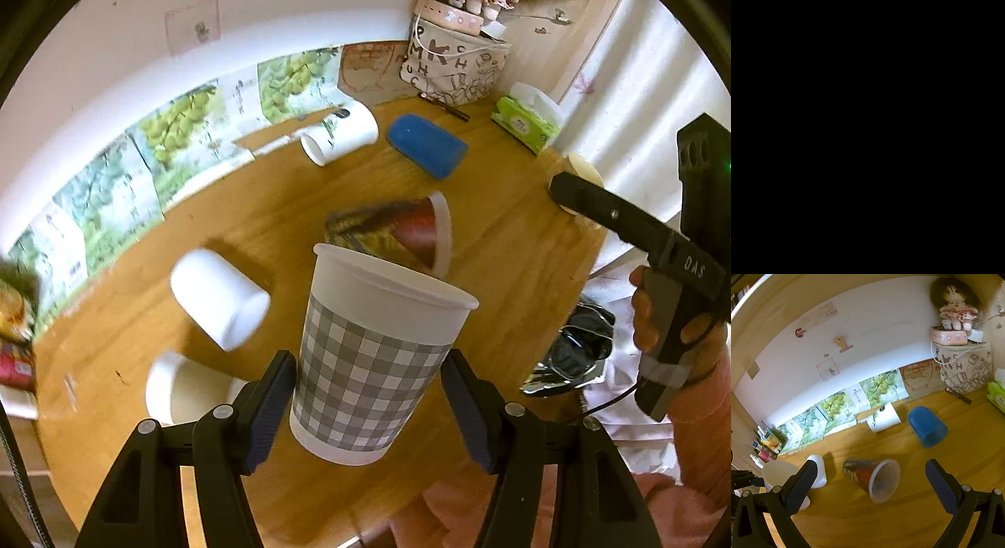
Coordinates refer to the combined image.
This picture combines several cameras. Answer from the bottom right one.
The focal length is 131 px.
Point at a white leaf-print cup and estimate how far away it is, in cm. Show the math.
Pixel: (883, 418)
Opposite edges: (869, 426), (896, 411)
Span in pixels = √((896 - 869)² + (426 - 411)²) = 31 px
Physical span ≈ 8.5 cm
Depth = focal length · physical span / span in pixels = 131 · 8.5 / 31 = 35.9 cm
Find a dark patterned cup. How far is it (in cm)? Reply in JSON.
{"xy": [869, 476], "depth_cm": 21.1}
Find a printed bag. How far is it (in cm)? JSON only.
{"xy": [964, 369], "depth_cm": 29.7}
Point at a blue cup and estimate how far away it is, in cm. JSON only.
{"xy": [927, 428], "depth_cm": 26.7}
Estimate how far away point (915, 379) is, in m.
0.47
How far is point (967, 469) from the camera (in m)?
0.21
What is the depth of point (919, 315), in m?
0.30
